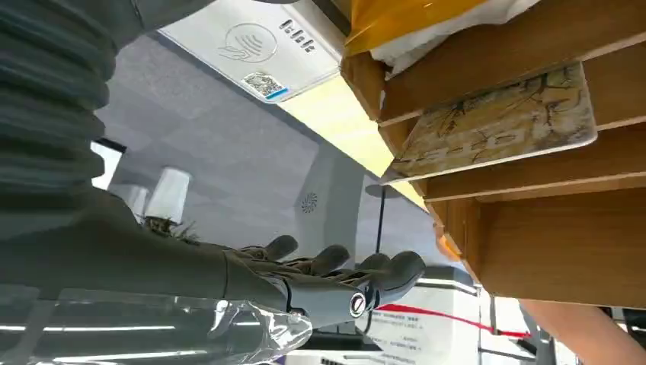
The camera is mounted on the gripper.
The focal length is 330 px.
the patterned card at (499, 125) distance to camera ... 3.7 inches
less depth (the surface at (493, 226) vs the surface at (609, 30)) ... the surface at (609, 30)
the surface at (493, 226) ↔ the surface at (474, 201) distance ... 0.8 inches
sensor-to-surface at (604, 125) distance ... 4.3 inches
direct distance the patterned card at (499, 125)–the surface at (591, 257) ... 5.6 inches
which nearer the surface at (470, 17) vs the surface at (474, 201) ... the surface at (470, 17)
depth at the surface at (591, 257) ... 7.1 inches
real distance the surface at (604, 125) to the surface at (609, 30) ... 1.2 inches
